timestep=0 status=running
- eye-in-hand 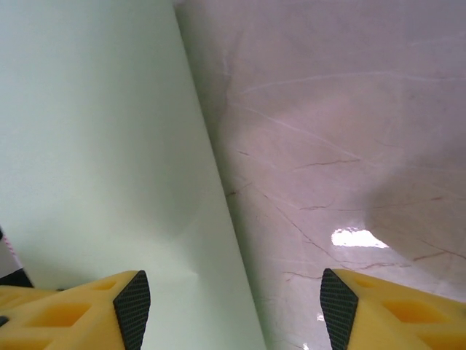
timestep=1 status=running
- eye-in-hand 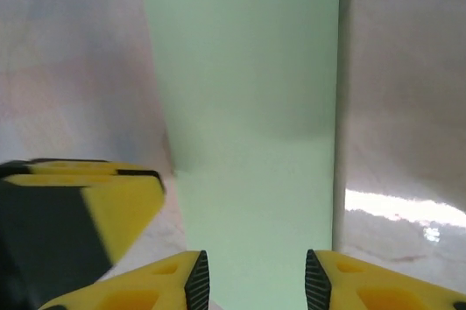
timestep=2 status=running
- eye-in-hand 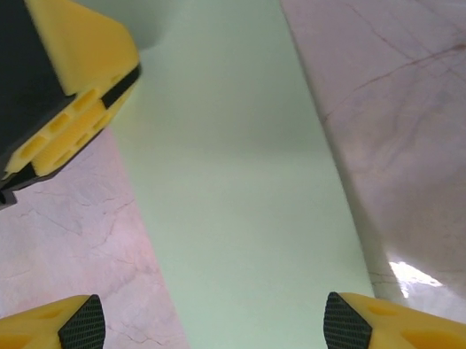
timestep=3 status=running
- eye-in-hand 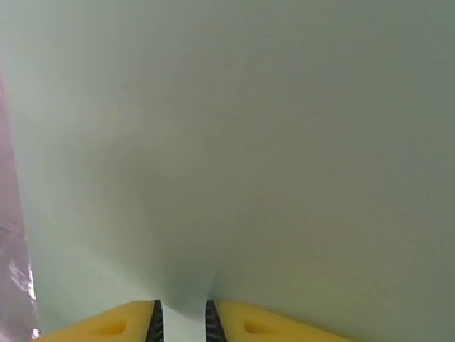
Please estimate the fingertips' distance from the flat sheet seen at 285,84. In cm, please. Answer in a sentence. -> From the fingertips, the distance to the flat sheet seen at 285,84 comes to 5.2 centimeters.
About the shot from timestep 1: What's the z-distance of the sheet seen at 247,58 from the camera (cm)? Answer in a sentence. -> Measured from the camera, the sheet seen at 247,58 is 13.0 centimeters away.
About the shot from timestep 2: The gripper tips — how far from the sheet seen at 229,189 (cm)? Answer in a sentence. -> Measured from the fingertips, the sheet seen at 229,189 is 5.4 centimeters away.
